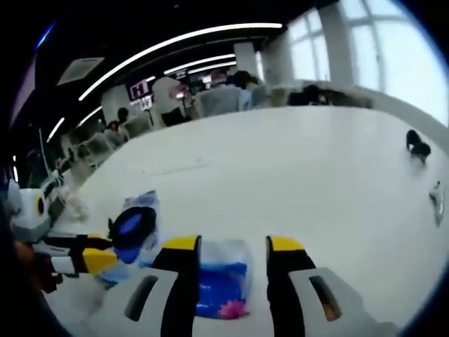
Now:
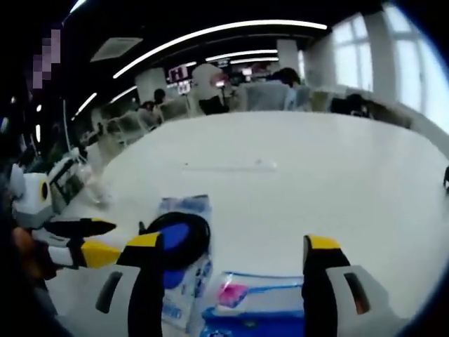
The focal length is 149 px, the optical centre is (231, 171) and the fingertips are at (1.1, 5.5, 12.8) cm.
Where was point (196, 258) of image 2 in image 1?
[144, 239]
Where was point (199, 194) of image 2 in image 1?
[150, 190]
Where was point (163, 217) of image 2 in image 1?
[124, 213]
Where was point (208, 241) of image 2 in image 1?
[155, 226]
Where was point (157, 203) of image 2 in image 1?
[122, 204]
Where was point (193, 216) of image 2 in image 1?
[146, 208]
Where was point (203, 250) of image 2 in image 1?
[149, 232]
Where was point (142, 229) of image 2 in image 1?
[110, 223]
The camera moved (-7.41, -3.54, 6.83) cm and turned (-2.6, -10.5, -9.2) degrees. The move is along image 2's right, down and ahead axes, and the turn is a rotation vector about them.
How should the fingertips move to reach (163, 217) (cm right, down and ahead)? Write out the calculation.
In image 1: (124, 213)
Lens distortion: noticeable, but triangulation still works here
With the camera's turn undone = (124, 213) rotated by (2.6, 10.5, 9.2) degrees = (158, 188)
Parallax in y = 188 - 217 = -29 px
Pixels from centre = 188 - 171 = 17 px
Depth = (focal length * move down - pixels from centre * move ahead) / parallax = (149 * (-3.54) - 17 * 6.83) / (-29) = (-527.46 - 116.11) / (-29) = -643.57 / (-29) = 22.2 cm
Right of the camera ~ -11.4 cm
Down from the camera ~ 7.7 cm
Offset = (right, down, depth) - fingertips = (-11.4, 7.7, 22.2) - (1.1, 5.5, 12.8) = (-12.5, 2.2, 9.4) cm
Between the fingers? no
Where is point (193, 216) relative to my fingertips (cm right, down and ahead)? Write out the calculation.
In image 1: (146, 208)
Lens distortion: noticeable, but triangulation still works here
With the camera's turn undone = (146, 208) rotated by (2.6, 10.5, 9.2) degrees = (176, 187)
Parallax in y = 187 - 216 = -29 px
Pixels from centre = 187 - 171 = 16 px
Depth = (focal length * move down - pixels from centre * move ahead) / parallax = (149 * (-3.54) - 16 * 6.83) / (-29) = (-527.46 - 109.28) / (-29) = -636.74 / (-29) = 22.0 cm
Right of the camera ~ -5.9 cm
Down from the camera ~ 7.1 cm
Offset = (right, down, depth) - fingertips = (-5.9, 7.1, 22.0) - (1.1, 5.5, 12.8) = (-7.0, 1.6, 9.2) cm
Between the fingers? no
